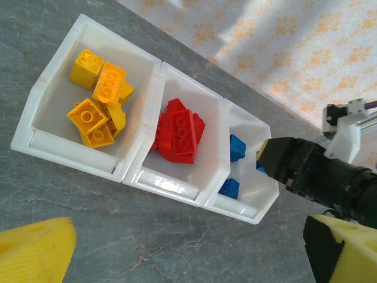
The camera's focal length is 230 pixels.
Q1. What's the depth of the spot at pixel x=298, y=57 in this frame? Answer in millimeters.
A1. ~604mm

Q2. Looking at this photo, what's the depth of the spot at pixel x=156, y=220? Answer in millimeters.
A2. ~317mm

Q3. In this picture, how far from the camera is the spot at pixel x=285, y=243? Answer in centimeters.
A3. ~45.2cm

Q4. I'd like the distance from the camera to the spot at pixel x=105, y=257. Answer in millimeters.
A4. ~262mm

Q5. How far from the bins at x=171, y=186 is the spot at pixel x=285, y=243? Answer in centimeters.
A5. ~29.6cm

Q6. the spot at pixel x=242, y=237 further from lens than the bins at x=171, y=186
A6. Yes

